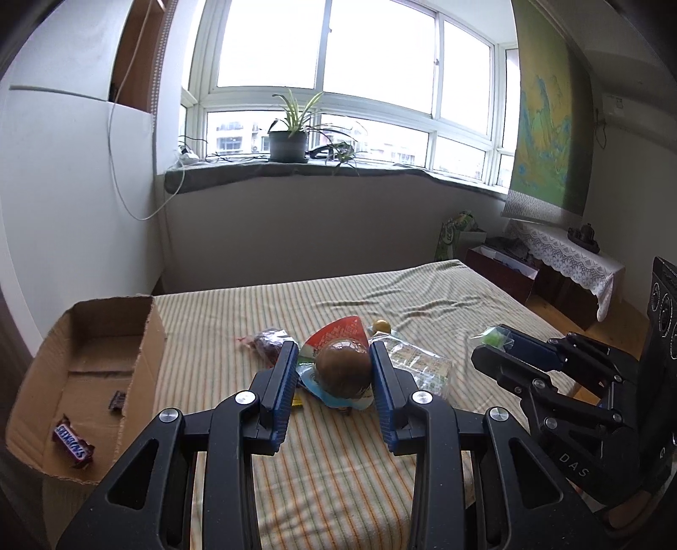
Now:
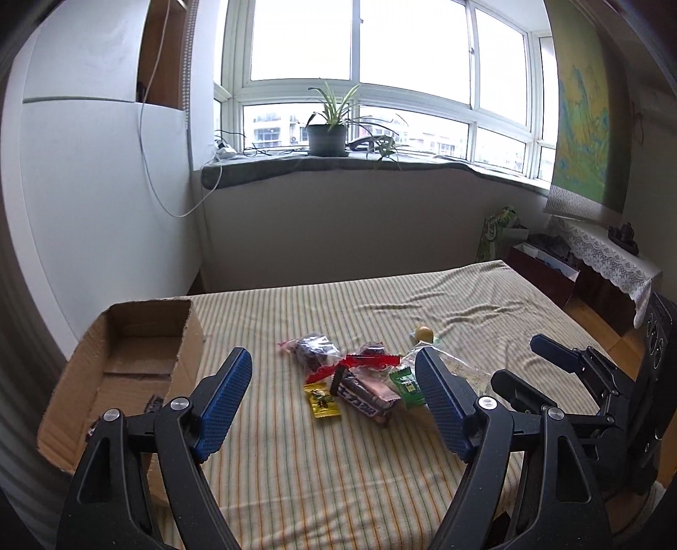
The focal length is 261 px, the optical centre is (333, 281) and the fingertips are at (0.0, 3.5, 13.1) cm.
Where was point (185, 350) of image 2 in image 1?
[147, 345]
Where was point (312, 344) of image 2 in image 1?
[272, 337]
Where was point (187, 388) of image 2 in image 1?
[149, 384]
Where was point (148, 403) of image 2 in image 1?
[112, 399]
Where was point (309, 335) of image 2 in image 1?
[268, 330]
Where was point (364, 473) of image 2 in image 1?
[330, 461]
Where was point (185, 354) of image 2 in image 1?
[148, 350]
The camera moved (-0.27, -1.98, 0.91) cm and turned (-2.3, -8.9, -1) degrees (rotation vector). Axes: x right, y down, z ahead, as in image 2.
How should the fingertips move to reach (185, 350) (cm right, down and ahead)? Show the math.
In image 1: (147, 345)
Lens distortion: large, but it mostly cancels out here
Corrected for the turn = (147, 345) rotated by (2.3, 8.9, 1) degrees = (203, 326)
Disparity in y = 326 - 350 = -24 px
Pixels from centre = 326 - 281 = 45 px
Depth = (focal length * move down - pixels from centre * move ahead) / disparity = (261 * (-1.98) - 45 * 0.91) / (-24) = (-516.78 - 40.95) / (-24) = -557.73 / (-24) = 23.2 cm
Right of the camera: about -15.3 cm
Down from the camera: about 7.2 cm
From the fingertips = (right, down, depth) - fingertips = (-15.3, 7.2, 23.2) - (0.0, 3.5, 13.1) = (-15.3, 3.7, 10.1) cm
Between the fingers? no
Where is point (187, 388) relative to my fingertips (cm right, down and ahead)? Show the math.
In image 1: (149, 384)
Lens distortion: too large to triangulate
Depth by eye: about 22.9 cm
Right of the camera: about -15.5 cm
Down from the camera: about 11.4 cm
From the fingertips = (right, down, depth) - fingertips = (-15.5, 11.4, 22.9) - (0.0, 3.5, 13.1) = (-15.5, 7.9, 9.8) cm
Between the fingers? no
